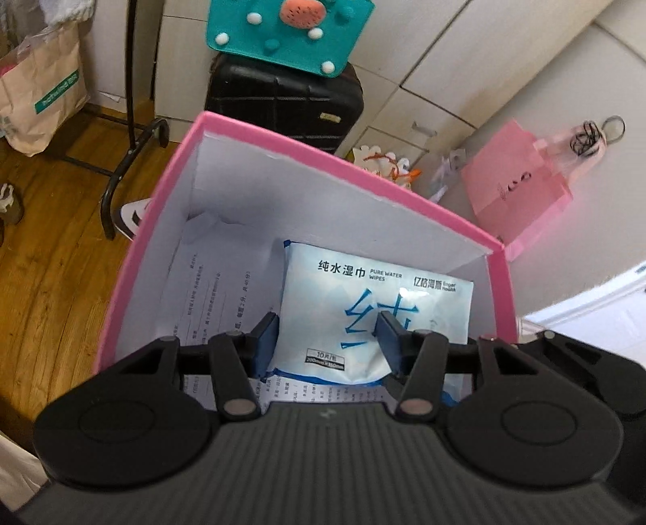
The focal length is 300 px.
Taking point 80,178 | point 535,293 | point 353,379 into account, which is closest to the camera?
point 353,379

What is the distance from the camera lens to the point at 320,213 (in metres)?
0.178

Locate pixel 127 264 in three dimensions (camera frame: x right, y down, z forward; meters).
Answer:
(-0.064, 0.005, 0.081)

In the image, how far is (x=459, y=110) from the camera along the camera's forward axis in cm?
84.3

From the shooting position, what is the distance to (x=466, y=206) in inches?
34.30

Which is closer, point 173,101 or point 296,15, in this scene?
point 296,15

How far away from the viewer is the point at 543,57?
1.935ft

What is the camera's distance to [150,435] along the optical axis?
4.5cm

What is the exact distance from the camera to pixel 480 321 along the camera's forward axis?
18.4cm

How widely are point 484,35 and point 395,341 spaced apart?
87.3 centimetres

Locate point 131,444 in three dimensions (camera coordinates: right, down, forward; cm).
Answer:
(-3.9, 3.9, 4.1)

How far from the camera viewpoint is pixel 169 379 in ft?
0.218

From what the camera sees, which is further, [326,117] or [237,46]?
[326,117]

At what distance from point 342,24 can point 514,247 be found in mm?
642

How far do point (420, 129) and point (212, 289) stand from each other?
94.7cm

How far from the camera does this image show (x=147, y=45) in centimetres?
70.1

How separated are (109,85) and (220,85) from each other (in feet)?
2.247

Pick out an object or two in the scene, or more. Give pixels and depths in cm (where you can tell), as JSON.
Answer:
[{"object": "black rack leg", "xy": [129, 154], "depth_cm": 69.5}, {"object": "brown paper bag", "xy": [40, 85]}, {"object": "pink box", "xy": [170, 170], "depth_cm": 10.2}]
